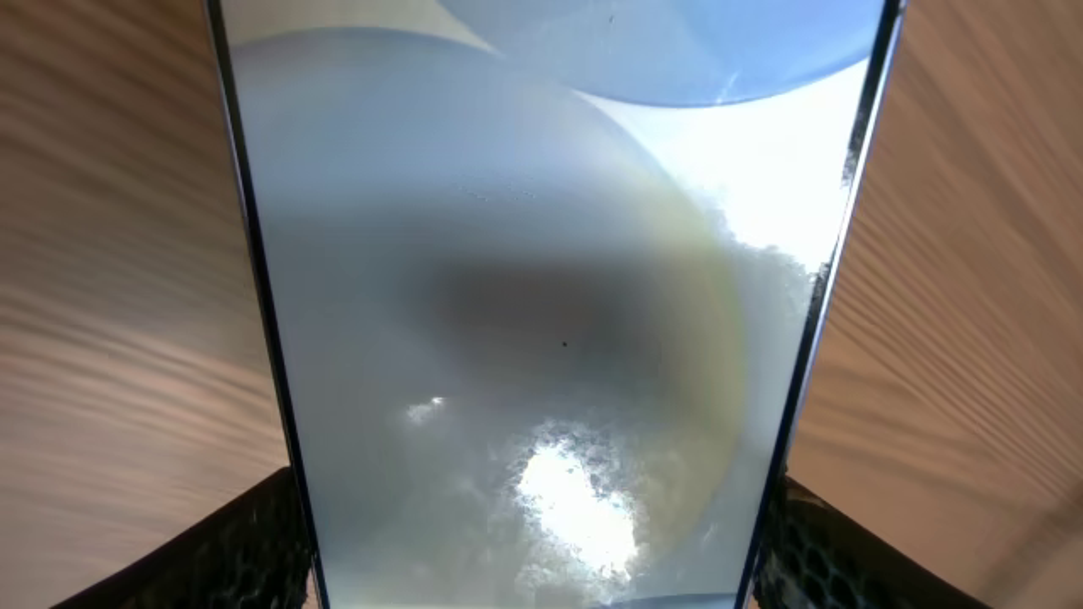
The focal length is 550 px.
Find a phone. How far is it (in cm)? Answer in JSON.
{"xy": [550, 176], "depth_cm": 6.7}
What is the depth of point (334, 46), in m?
0.062
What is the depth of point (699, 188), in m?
0.067
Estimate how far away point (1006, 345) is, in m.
0.286
